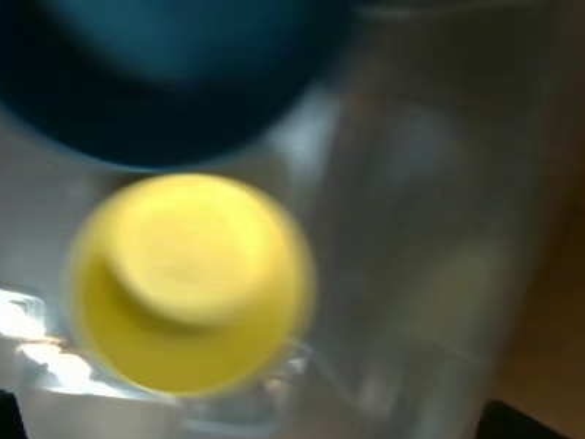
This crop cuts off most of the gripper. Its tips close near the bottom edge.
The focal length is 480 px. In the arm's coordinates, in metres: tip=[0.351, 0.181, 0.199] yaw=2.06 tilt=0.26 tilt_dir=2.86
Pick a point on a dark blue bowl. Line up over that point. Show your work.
Dark blue bowl: at (152, 81)
Spot straight below the gripper: (180, 239)
Error right in the image ~ -0.013 m
Error up in the image ~ 0.090 m
Image right, in the arm's axes = (cos(yaw), sin(yaw)) = (cos(2.06), sin(2.06)) = (-0.470, 0.883)
Image up, in the arm's axes = (-sin(yaw), cos(yaw)) = (-0.883, -0.470)
Move = error right * image right + error up * image up = -0.013 * (-0.470, 0.883) + 0.090 * (-0.883, -0.470) = (-0.073, -0.054) m
Target = tip + move = (0.351, 0.181) + (-0.073, -0.054) = (0.278, 0.127) m
Length of the move = sqrt((-0.073)**2 + (-0.054)**2) = 0.091 m
Lined up already (within 0.02 m)? 0.091 >= 0.02, so no
